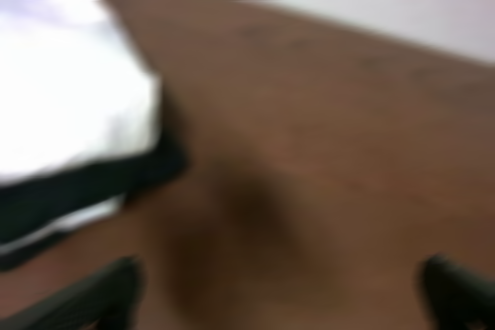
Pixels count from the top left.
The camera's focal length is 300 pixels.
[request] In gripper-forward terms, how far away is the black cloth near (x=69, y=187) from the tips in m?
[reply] Around 0.092 m to go.
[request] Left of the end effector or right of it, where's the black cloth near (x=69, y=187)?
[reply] Left.
